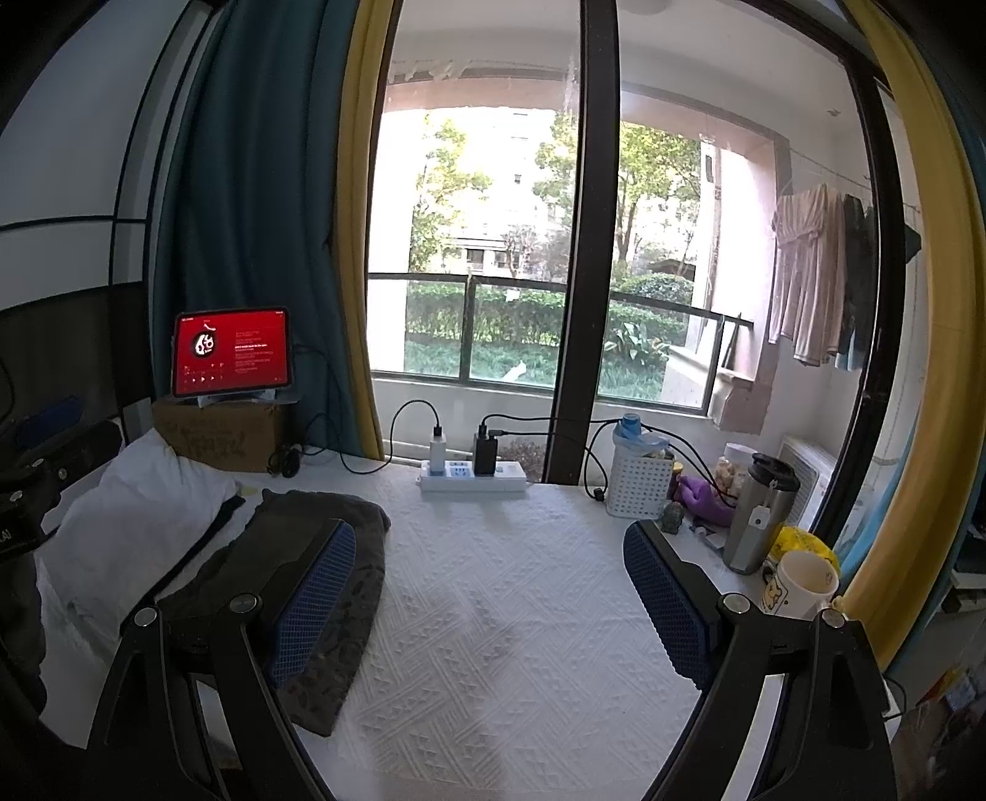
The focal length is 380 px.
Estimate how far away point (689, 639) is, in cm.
6.7
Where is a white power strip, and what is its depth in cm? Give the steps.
Location: (456, 479)
Opposite edges: (419, 476), (525, 477)
Size in the image = √((525 − 419)² + (477 − 476)²) = 106 px
Actual size ≈ 19.0 cm
Depth = focal length × actual size / size in the image = 380 × 19.0 / 106 = 68.1 cm
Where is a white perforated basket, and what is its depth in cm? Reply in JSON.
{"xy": [638, 479], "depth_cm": 58.2}
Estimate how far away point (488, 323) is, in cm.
170.9
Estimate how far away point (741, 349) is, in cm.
203.2
